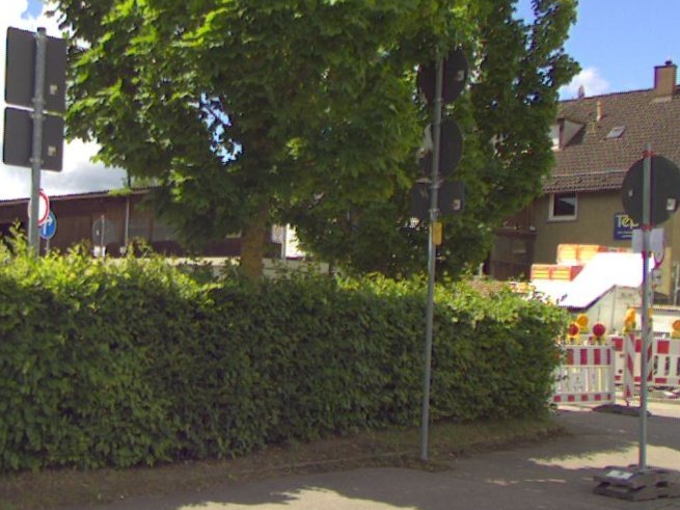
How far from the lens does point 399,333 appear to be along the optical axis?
439 inches

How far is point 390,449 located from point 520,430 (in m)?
2.96

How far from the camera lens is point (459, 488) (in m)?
8.98

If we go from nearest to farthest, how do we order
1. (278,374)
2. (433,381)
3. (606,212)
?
(278,374) → (433,381) → (606,212)

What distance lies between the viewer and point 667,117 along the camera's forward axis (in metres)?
44.6

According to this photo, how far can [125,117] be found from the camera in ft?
30.0

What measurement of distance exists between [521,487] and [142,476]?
133 inches

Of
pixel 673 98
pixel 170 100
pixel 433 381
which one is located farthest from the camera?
pixel 673 98

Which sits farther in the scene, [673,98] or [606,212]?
[673,98]

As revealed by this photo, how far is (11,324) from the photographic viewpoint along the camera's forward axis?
7.07m

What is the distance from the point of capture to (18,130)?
26.1 feet

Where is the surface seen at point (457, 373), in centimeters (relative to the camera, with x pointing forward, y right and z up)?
(1211, 125, -129)

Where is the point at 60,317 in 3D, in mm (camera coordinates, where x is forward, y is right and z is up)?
(7451, -2061, -438)

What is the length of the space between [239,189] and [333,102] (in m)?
2.33

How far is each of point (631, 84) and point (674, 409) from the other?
33.2 metres

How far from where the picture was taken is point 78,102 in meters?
9.58

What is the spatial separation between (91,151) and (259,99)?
1.77 meters

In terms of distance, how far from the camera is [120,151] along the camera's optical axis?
395 inches

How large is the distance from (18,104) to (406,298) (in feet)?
15.4

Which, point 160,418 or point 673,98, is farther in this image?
point 673,98

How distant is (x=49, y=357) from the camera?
7357 millimetres

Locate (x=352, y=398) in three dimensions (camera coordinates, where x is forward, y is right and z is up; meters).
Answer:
(10.51, 0.09, -1.37)

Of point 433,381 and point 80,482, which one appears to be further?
point 433,381
